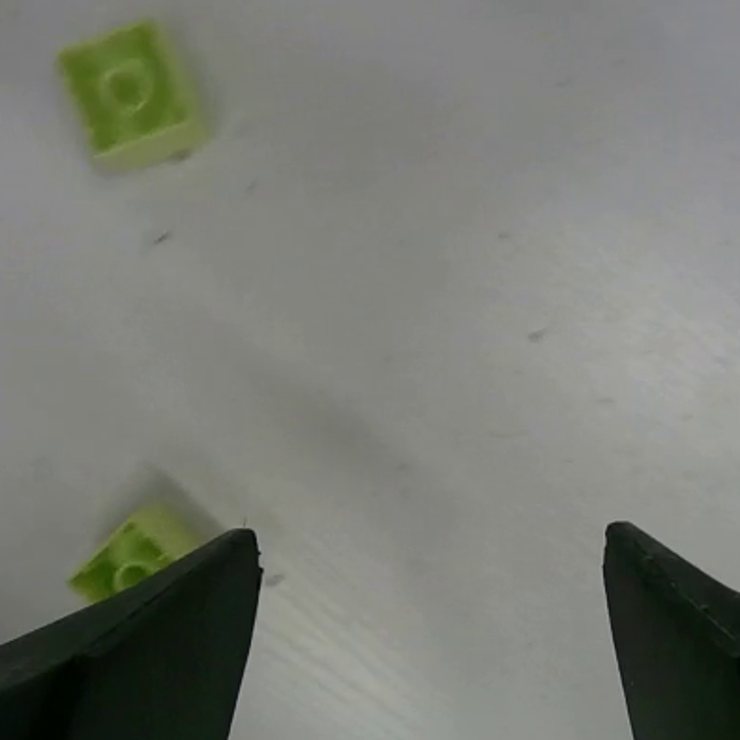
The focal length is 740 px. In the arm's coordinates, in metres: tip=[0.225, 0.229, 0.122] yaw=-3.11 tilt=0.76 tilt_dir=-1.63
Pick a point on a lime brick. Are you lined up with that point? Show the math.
Lime brick: at (126, 83)
Where the gripper would land if lowered straight down: (416, 467)
Offset right in the image: about -0.080 m
Offset up in the image: about 0.115 m
Image right, in the arm's axes = (cos(yaw), sin(yaw)) = (cos(-3.11), sin(-3.11)) = (-1.000, -0.032)
Image up, in the arm's axes = (-sin(yaw), cos(yaw)) = (0.032, -1.000)
Move = offset right * image right + offset up * image up = -0.080 * (-1.000, -0.032) + 0.115 * (0.032, -1.000) = (0.084, -0.112) m
New position = tip + move = (0.225, 0.229) + (0.084, -0.112) = (0.309, 0.117) m
Distance to move = sqrt(0.084^2 + (-0.112)^2) = 0.140 m
Lined up (within 0.02 m)? 0.140 >= 0.02, so no
